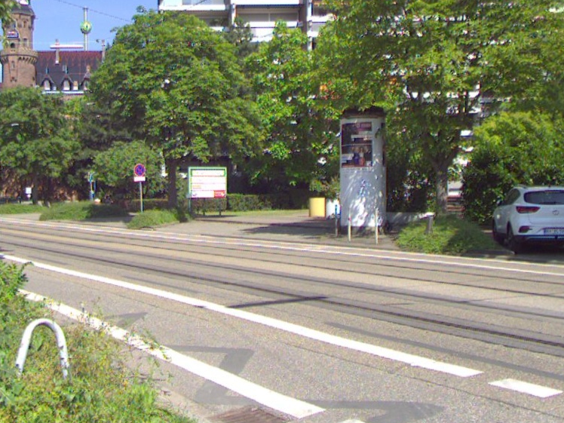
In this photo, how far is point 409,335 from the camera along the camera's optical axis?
25.7ft

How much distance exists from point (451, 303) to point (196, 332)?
3.54m

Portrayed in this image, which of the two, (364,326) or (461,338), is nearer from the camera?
(461,338)

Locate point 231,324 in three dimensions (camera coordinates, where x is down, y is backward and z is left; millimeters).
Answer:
(1264, -8652, 597)

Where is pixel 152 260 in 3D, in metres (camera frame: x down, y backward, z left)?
(0.99, -15.38, 2.74)

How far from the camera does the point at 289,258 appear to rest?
16.4 metres

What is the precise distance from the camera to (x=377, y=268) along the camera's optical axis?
1437cm

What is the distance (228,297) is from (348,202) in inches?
629

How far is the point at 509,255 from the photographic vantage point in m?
17.9

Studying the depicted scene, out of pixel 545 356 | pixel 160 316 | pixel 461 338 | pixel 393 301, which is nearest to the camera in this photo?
pixel 545 356

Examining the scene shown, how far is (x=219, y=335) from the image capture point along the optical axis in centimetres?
791

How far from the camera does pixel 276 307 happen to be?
373 inches

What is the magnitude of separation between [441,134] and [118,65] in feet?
60.6

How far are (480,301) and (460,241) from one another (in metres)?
9.64

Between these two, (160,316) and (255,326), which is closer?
(255,326)

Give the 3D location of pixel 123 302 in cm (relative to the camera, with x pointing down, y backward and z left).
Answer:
(119, -991, 217)

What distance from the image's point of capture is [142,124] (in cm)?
4038

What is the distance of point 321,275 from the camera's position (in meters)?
13.0

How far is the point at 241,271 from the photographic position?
13.5m

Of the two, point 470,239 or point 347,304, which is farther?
point 470,239

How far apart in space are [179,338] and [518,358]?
3250 millimetres

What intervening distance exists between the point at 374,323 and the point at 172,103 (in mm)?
27703

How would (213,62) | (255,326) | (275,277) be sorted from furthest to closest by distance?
(213,62)
(275,277)
(255,326)
